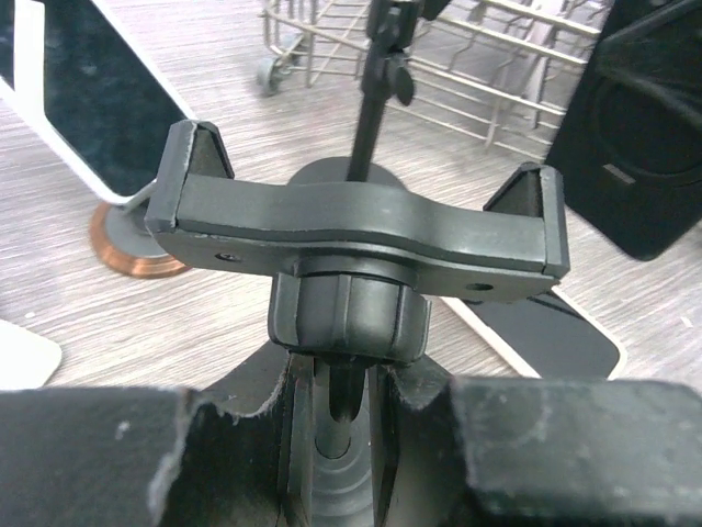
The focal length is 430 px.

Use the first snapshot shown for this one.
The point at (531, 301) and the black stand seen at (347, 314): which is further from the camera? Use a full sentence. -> Of the two, the point at (531, 301) and the black stand seen at (347, 314), the farther is the point at (531, 301).
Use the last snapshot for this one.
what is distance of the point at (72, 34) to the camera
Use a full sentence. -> In camera coordinates, the point at (72, 34) has a depth of 23.1 cm.
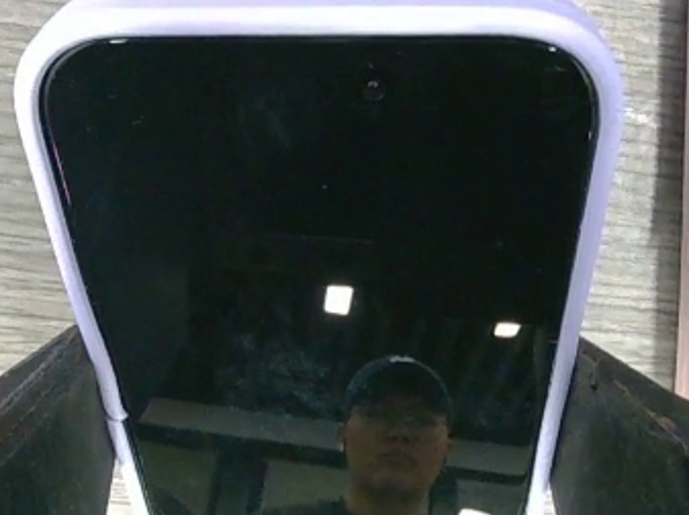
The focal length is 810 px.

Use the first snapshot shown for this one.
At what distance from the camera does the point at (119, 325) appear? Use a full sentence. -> Relative to the camera, the point at (119, 325) sits at a depth of 27.7 cm.
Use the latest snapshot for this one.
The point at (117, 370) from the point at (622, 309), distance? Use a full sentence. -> The Euclidean distance from the point at (117, 370) to the point at (622, 309) measures 9.4 cm.
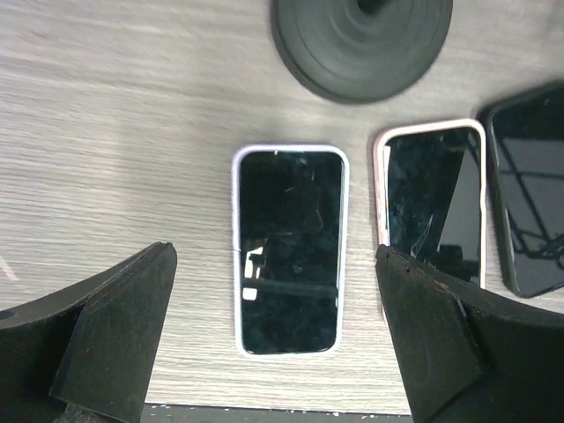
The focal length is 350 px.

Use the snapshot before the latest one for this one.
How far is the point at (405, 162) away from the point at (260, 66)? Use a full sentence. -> Measured point to point, the point at (405, 162) and the point at (260, 66) are 2.2 cm apart.
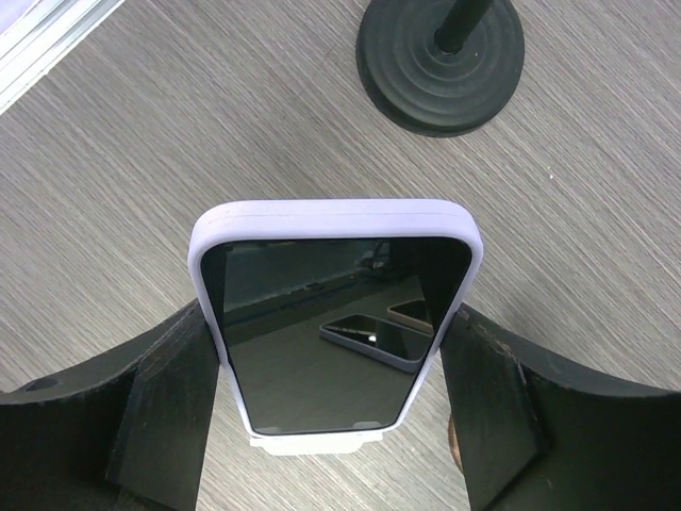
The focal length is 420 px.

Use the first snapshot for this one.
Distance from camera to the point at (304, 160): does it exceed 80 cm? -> nope
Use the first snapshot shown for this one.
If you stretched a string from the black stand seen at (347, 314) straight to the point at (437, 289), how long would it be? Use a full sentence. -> The distance from the black stand seen at (347, 314) to the point at (437, 289) is 2.7 cm.
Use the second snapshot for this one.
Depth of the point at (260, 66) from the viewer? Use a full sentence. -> Seen from the camera, the point at (260, 66) lies at a depth of 9.9 cm.
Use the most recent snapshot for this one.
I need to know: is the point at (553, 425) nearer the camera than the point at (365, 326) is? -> yep
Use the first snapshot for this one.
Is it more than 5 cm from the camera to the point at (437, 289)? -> yep
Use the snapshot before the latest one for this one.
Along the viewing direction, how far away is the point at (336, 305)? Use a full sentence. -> The point at (336, 305) appears at a camera distance of 24.7 cm.
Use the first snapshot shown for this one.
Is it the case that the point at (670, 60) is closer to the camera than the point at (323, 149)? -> yep
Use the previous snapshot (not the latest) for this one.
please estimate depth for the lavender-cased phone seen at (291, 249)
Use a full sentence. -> The lavender-cased phone seen at (291, 249) sits 23.5 cm from the camera.
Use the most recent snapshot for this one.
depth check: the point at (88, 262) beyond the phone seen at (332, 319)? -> yep
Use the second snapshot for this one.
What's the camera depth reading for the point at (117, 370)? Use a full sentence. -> The camera's distance to the point at (117, 370) comes out to 12.9 cm.
